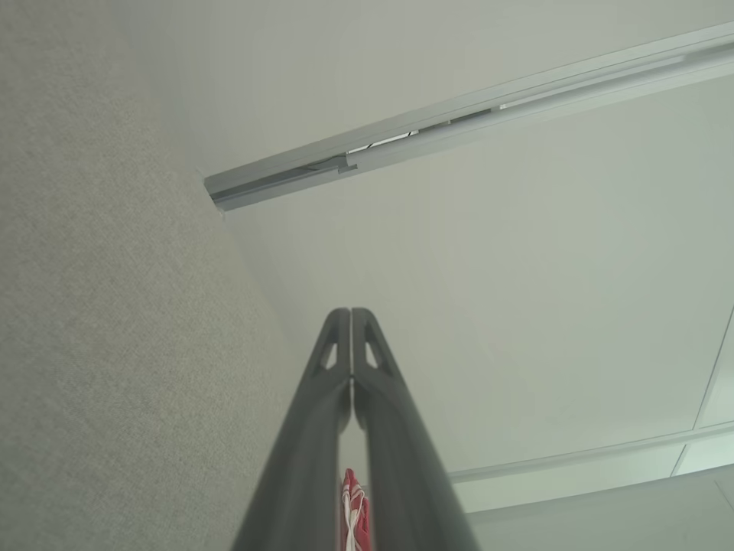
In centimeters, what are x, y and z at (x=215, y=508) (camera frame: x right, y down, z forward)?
(-10.3, 15.8, 24.1)

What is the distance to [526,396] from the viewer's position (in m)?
0.988

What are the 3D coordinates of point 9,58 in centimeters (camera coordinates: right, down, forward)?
(-17.8, -10.9, 17.7)

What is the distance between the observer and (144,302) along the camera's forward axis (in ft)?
0.745

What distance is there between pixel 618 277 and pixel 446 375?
443 millimetres

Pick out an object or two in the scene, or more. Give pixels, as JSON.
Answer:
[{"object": "garment", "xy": [355, 510]}]

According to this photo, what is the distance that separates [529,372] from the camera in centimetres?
94.6

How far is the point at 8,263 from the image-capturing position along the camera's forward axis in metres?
0.150

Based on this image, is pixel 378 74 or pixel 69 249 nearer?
pixel 69 249

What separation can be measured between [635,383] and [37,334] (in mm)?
1213

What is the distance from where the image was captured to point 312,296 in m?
0.803

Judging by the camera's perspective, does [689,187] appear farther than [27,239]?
Yes

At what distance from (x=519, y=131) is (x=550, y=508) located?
3.772 ft

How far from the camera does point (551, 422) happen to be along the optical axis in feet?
3.430

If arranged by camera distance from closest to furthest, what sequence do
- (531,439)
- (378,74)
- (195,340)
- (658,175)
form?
(195,340), (378,74), (658,175), (531,439)

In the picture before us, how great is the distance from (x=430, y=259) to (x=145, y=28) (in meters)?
0.603

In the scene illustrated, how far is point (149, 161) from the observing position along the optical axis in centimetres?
27.9

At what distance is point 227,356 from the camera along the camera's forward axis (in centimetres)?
31.0
